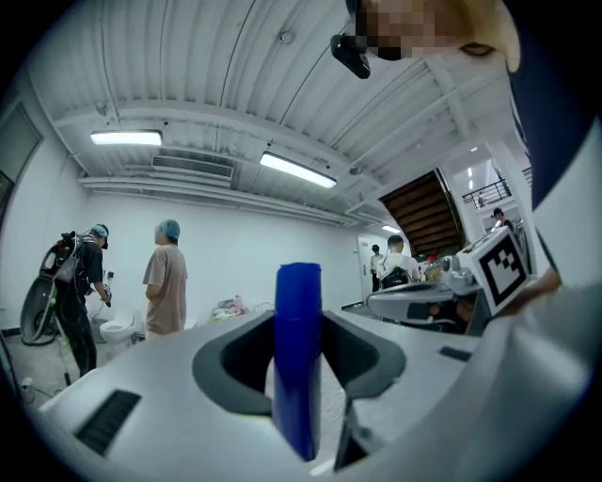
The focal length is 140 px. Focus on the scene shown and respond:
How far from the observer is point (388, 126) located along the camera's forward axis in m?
1.425

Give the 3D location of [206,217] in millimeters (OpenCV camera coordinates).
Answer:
(-1711, -403, 2310)

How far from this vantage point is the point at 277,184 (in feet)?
8.683

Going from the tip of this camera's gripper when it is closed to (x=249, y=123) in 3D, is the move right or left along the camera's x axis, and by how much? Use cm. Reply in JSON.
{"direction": "left", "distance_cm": 54.5}

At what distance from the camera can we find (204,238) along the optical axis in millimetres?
2216

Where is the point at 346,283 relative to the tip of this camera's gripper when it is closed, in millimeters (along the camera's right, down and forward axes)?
(1207, 1100, 3437)

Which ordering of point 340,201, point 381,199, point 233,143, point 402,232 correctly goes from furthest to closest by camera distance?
point 402,232, point 340,201, point 381,199, point 233,143

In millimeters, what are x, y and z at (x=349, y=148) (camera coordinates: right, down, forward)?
(732, -1370, 1848)

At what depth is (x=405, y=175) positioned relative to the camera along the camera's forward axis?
2.023m

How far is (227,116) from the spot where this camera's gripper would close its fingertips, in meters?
1.845

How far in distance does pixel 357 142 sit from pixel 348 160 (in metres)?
0.303

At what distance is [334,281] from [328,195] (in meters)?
2.045

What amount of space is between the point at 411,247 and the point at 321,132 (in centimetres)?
374.6

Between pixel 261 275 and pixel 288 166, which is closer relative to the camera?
pixel 288 166

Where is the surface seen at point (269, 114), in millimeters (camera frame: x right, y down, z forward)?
(-359, -1466, 1322)

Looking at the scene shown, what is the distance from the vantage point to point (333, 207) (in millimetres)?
3637

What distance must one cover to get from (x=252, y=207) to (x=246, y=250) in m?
0.884

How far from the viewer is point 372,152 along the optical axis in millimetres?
1913

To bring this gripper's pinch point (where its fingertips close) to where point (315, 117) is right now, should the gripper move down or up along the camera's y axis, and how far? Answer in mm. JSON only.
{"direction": "up", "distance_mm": 1530}

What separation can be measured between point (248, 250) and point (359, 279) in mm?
3117

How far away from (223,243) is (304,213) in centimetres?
172.0

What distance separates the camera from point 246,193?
231.8 cm

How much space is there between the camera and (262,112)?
4.207 ft

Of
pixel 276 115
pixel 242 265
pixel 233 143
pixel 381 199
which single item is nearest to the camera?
pixel 276 115

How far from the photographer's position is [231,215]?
8.416ft

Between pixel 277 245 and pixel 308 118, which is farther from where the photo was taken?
pixel 277 245

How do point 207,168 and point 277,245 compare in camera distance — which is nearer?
point 207,168
